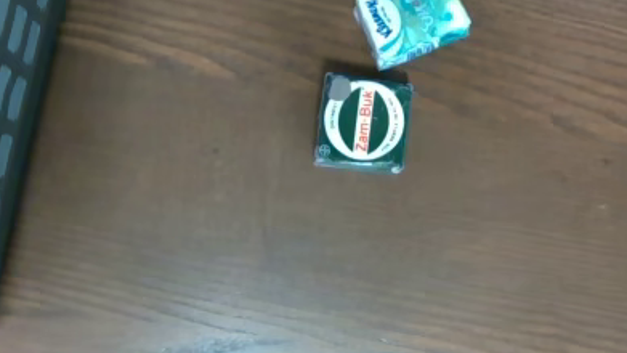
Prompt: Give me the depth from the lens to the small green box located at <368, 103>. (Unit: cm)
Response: From where the picture was taken, the small green box located at <368, 103> is about 36.3 cm away.

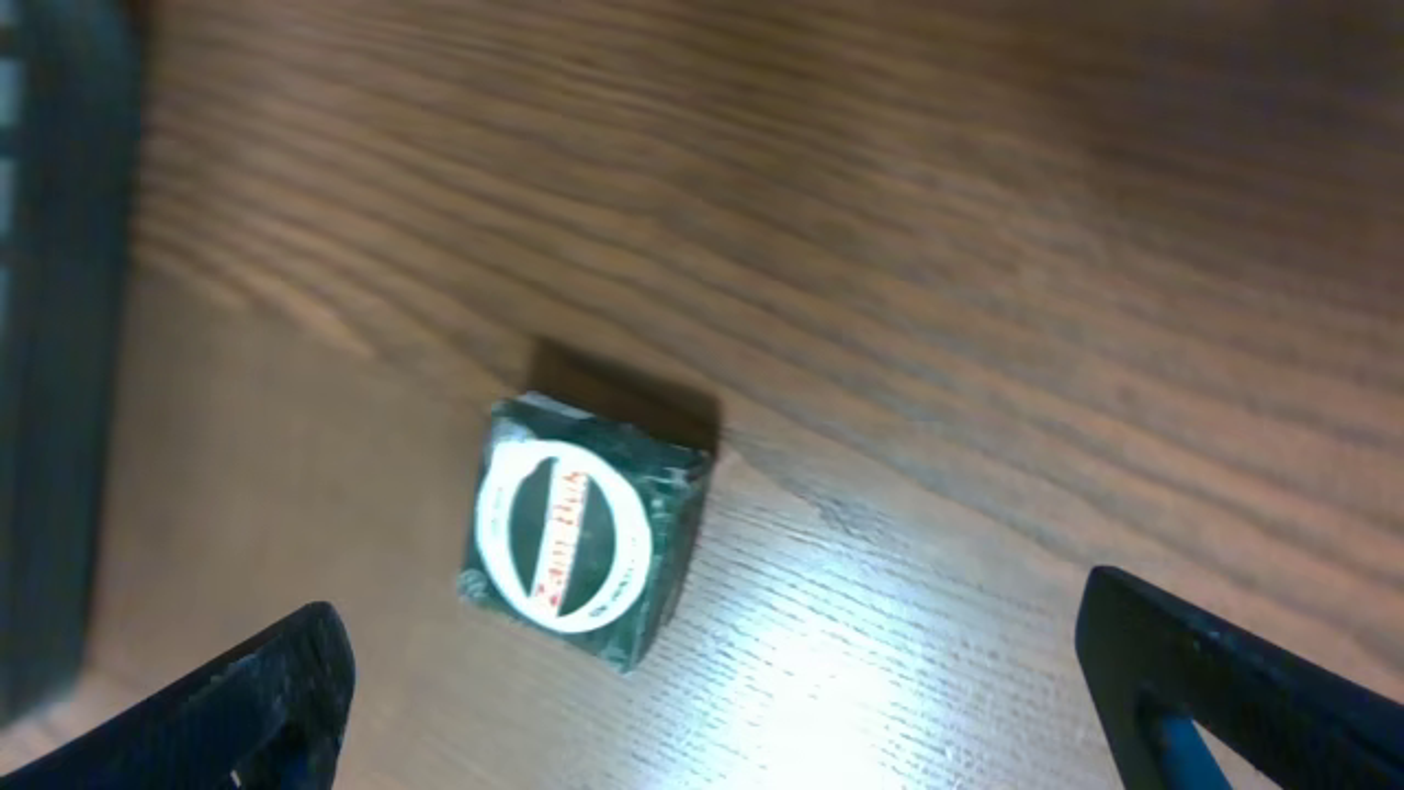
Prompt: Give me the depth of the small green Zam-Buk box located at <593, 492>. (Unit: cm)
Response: From where the picture was taken, the small green Zam-Buk box located at <593, 492> is about 19.5 cm away.

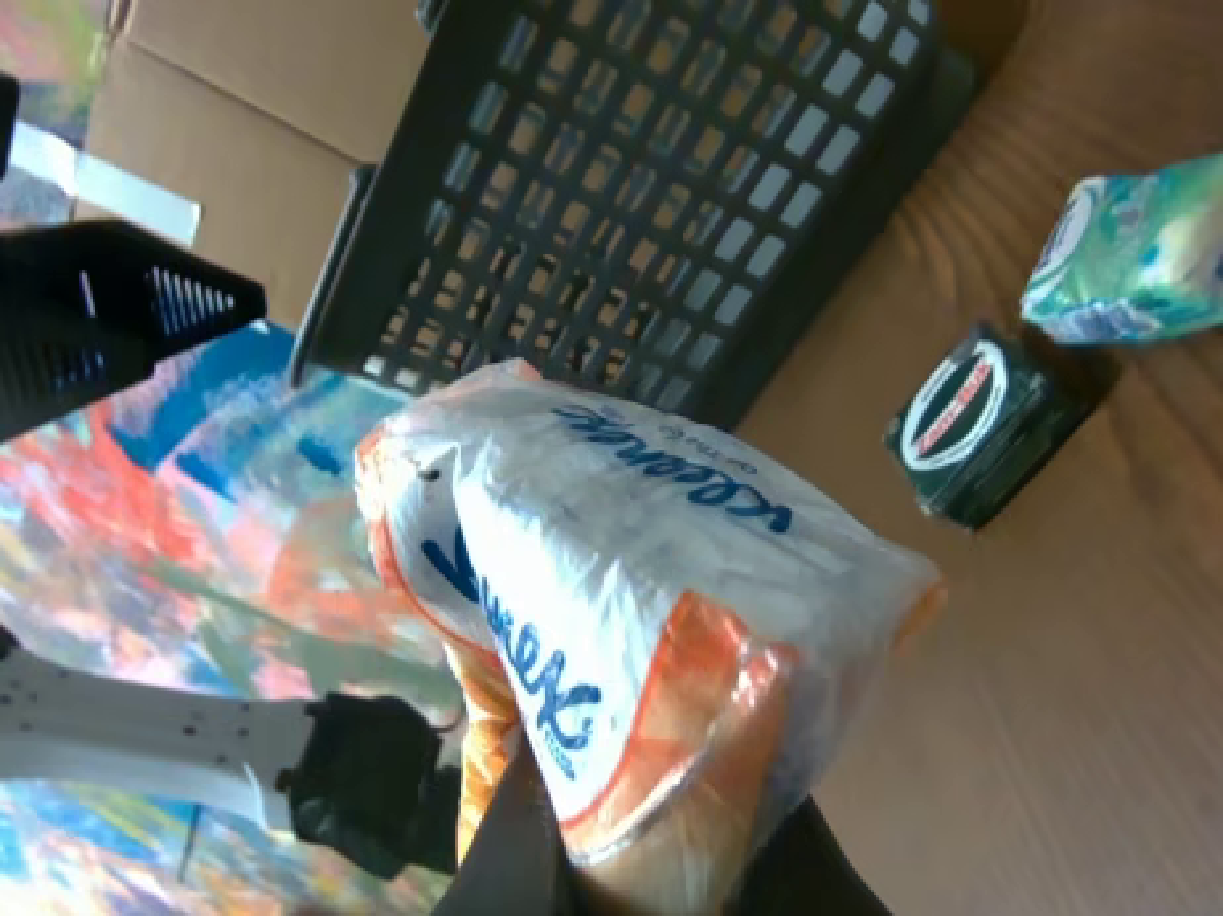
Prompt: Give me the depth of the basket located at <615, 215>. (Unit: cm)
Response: From where the picture was taken, the basket located at <615, 215> is about 49.3 cm away.

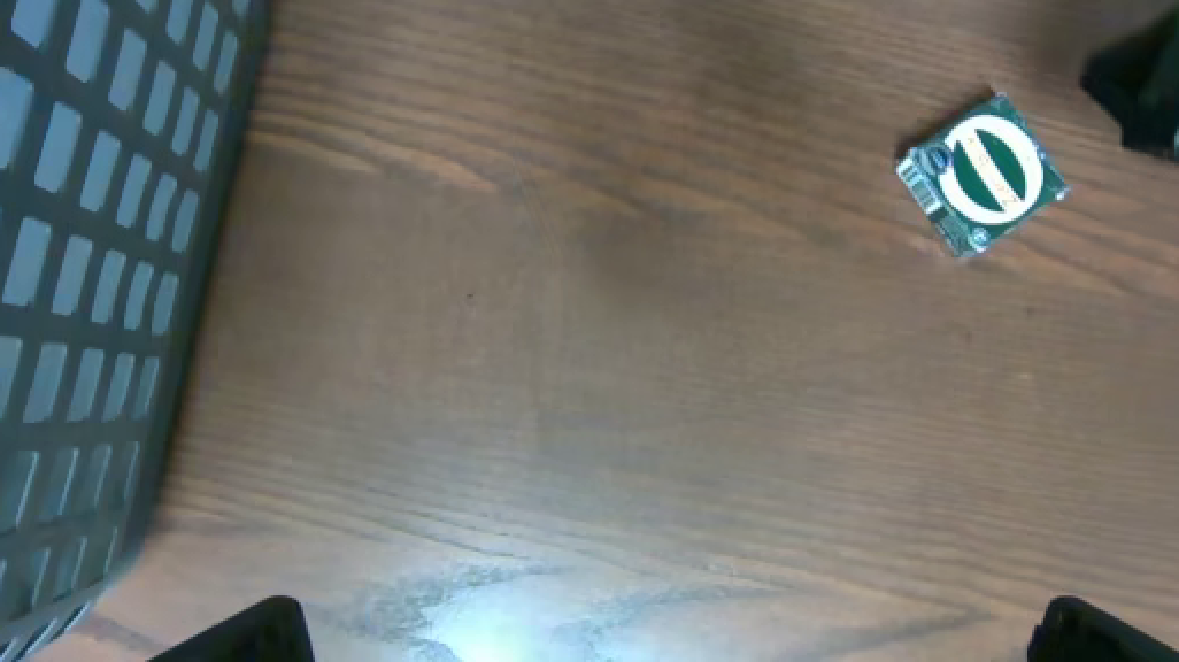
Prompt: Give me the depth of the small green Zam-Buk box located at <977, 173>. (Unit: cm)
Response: From where the picture was taken, the small green Zam-Buk box located at <977, 173> is about 38.9 cm away.

